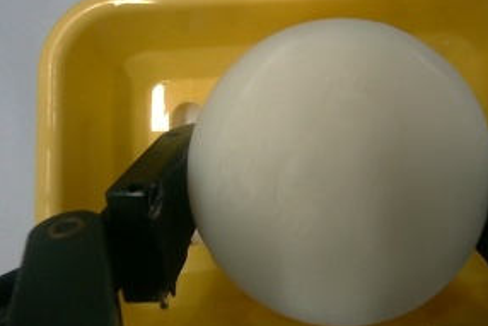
(1) Looking at the picture, what's the actual width of the round soap @ 340,154 (centimetres)? Format: JSON
Solution: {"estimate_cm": 5.5}
(2) Between the shallow yellow plastic tray @ 144,43 and the round soap @ 340,154, what's closest to the camera? Format: JSON
Solution: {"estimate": "round soap"}
